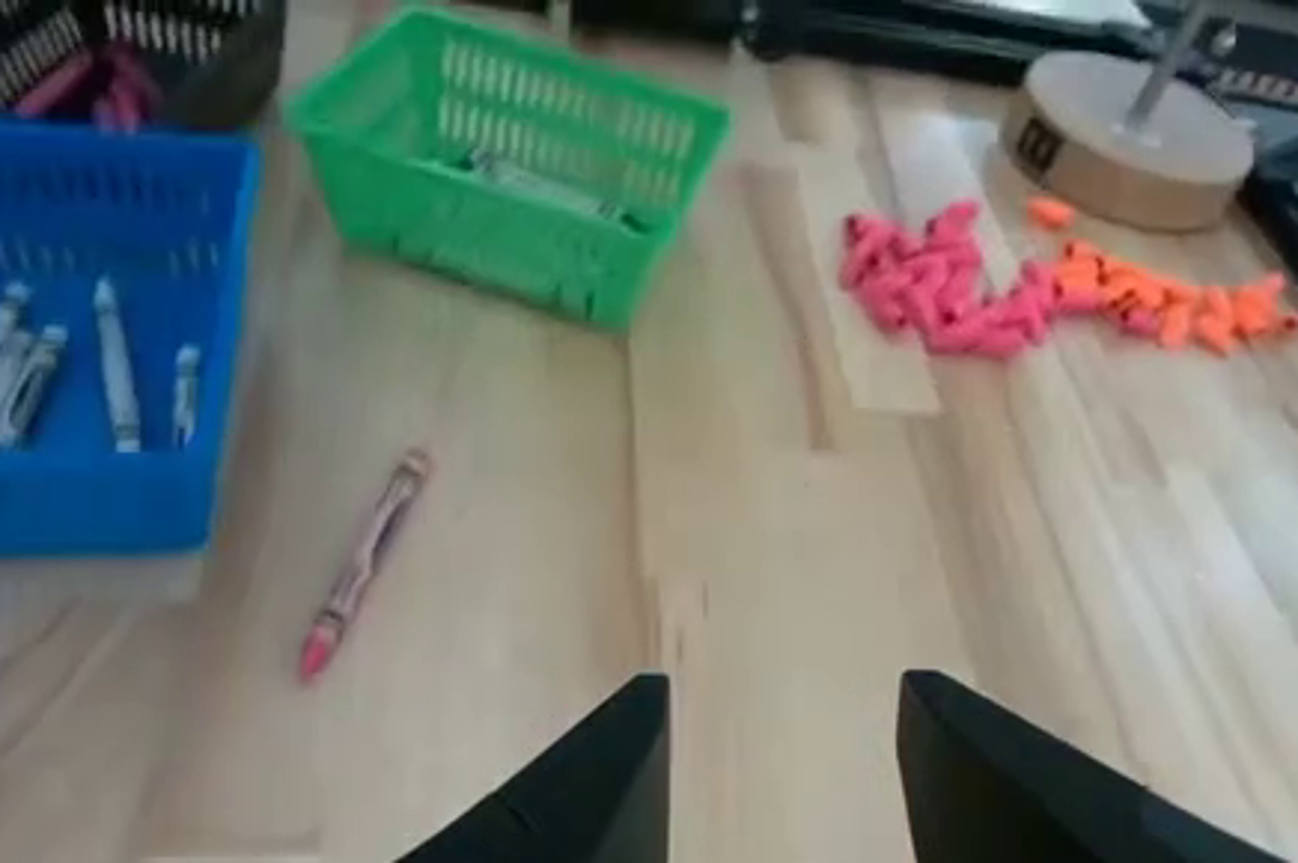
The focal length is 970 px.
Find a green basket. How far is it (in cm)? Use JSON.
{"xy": [510, 159], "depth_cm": 44.9}
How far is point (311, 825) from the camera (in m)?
0.256
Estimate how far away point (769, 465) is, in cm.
37.0
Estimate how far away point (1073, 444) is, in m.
0.414
